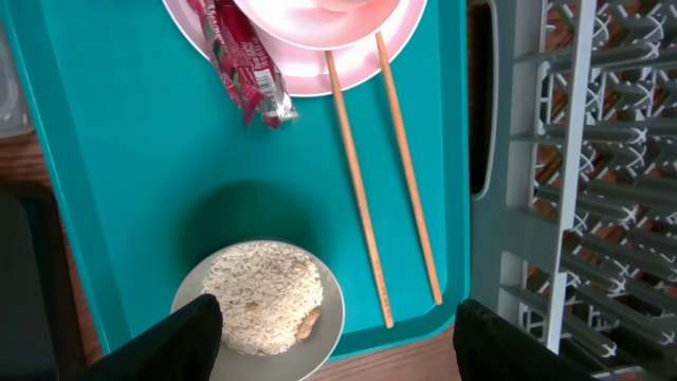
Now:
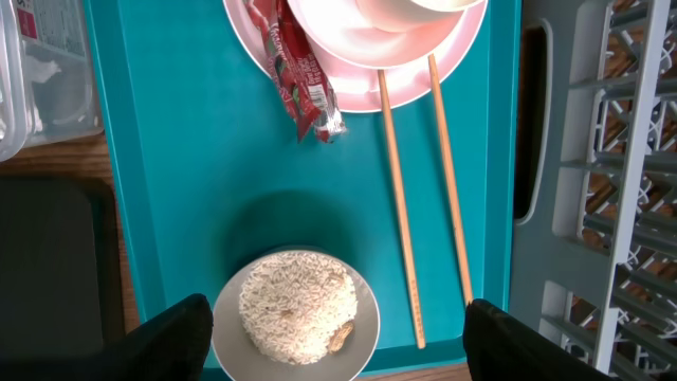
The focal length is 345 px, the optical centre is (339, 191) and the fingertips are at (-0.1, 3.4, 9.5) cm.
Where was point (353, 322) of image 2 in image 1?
[320, 308]
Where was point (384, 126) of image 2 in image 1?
[336, 109]
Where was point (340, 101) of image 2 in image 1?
[289, 85]
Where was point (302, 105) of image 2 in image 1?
[244, 90]
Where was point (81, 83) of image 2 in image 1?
[4, 79]
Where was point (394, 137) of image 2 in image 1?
[346, 119]
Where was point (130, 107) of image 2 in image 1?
[64, 102]
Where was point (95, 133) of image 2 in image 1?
[25, 132]
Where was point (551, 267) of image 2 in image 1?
[506, 238]
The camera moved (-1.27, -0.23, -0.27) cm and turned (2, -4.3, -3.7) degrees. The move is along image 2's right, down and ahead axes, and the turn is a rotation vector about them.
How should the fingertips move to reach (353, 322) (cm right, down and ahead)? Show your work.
Same point in image 1: (320, 308)
Lens distortion: small
With the camera's turn undone = (320, 308) rotated by (-2, 4.3, 3.7) degrees = (338, 321)
Shift in x = 338 − 353 = -15 px
Pixels from centre = 338 − 339 = -1 px
Depth = (focal length × move right − pixels from centre × move ahead) ÷ shift = (345 × (-1.27) − (-1) × (-0.27)) ÷ (-15) = (-438.15 − 0.27) ÷ (-15) = -438.42 ÷ (-15) = 29.2 cm
Right of the camera = (x − centre x) × depth ÷ focal length = (353 − 339) × 29.2 ÷ 345 = 1.2 cm
Down from the camera = (y − centre y) × depth ÷ focal length = (322 − 191) × 29.2 ÷ 345 = 11.1 cm
Offset = (right, down, depth) − fingertips = (1.2, 11.1, 29.2) − (-0.1, 3.4, 9.5) = (1.3, 7.7, 19.7) cm
Between the fingers? no
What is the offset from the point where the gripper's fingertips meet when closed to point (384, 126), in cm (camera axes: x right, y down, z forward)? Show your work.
Same point in image 1: (336, 109)
Lens distortion: small
With the camera's turn undone = (336, 109) rotated by (-2, 4.3, 3.7) degrees = (367, 122)
Shift in x = 367 − 384 = -17 px
Pixels from centre = 367 − 339 = 28 px
Depth = (focal length × move right − pixels from centre × move ahead) ÷ shift = (345 × (-1.27) − 28 × (-0.27)) ÷ (-17) = (-438.15 − (-7.56)) ÷ (-17) = -430.59 ÷ (-17) = 25.3 cm
Right of the camera = (x − centre x) × depth ÷ focal length = (384 − 339) × 25.3 ÷ 345 = 3.3 cm
Down from the camera = (y − centre y) × depth ÷ focal length = (126 − 191) × 25.3 ÷ 345 = -4.8 cm
Offset = (right, down, depth) − fingertips = (3.3, -4.8, 25.3) − (-0.1, 3.4, 9.5) = (3.4, -8.2, 15.8) cm
Between the fingers? no
